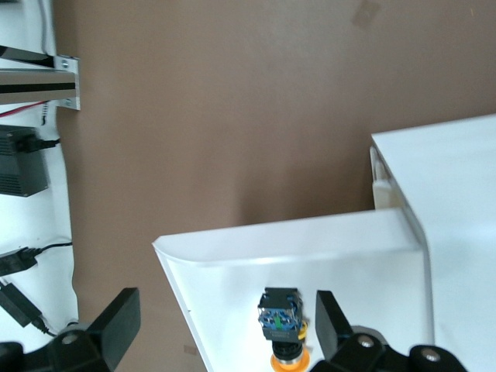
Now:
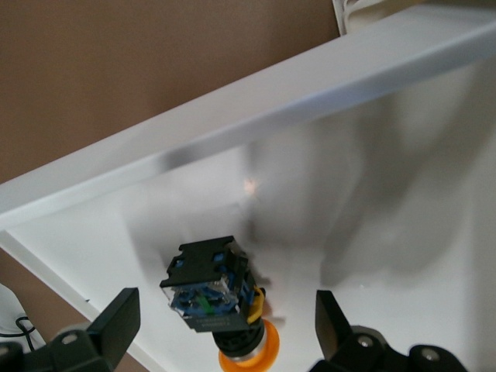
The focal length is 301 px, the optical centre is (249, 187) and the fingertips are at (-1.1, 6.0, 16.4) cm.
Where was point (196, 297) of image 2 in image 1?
[274, 317]
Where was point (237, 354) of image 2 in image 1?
[285, 358]
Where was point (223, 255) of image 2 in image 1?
[292, 297]
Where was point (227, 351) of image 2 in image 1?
[280, 355]
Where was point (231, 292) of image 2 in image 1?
[295, 317]
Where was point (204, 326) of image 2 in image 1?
[273, 336]
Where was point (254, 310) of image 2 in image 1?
[302, 332]
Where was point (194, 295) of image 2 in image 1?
[273, 315]
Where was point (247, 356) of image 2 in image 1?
[290, 361]
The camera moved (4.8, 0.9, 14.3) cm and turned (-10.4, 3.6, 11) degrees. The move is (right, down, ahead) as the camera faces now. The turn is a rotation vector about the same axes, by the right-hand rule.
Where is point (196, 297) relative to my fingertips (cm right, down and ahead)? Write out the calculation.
Same point in image 1: (274, 317)
Lens distortion: small
Without the rotation = (274, 317) rotated by (10.4, -3.6, -11) degrees = (272, 251)
Shift in x = 272 - 196 = 76 px
Pixels from centre = 272 - 249 = 23 px
Depth = (focal length * move right - pixels from centre * move ahead) / shift = (301 * 4.8 - 23 * 14.3) / 76 = (1444.8 - 328.9) / 76 = 1115.9 / 76 = 14.7 cm
Right of the camera = (x - centre x) * depth / focal length = (196 - 249) * 14.7 / 301 = -2.6 cm
Down from the camera = (y - centre y) * depth / focal length = (297 - 187) * 14.7 / 301 = 5.4 cm
Offset = (right, down, depth) - fingertips = (-2.6, 5.4, 14.7) - (-1.1, 6.0, 16.4) = (-1.5, -0.6, -1.7) cm
Between the fingers? yes
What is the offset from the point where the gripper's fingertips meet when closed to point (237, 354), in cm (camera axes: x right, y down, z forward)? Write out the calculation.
Same point in image 1: (285, 358)
Lens distortion: small
Without the rotation = (285, 358) rotated by (10.4, -3.6, -11) degrees = (288, 284)
Shift in y = 284 - 354 = -70 px
Pixels from centre = 284 - 187 = 97 px
Depth = (focal length * move down - pixels from centre * move ahead) / shift = (301 * 0.9 - 97 * 14.3) / (-70) = (270.9 - 1387.1) / (-70) = -1116.2 / (-70) = 15.9 cm
Right of the camera = (x - centre x) * depth / focal length = (237 - 249) * 15.9 / 301 = -0.6 cm
Down from the camera = (y - centre y) * depth / focal length = (354 - 187) * 15.9 / 301 = 8.8 cm
Offset = (right, down, depth) - fingertips = (-0.6, 8.8, 15.9) - (-1.1, 6.0, 16.4) = (0.5, 2.8, -0.5) cm
Between the fingers? no
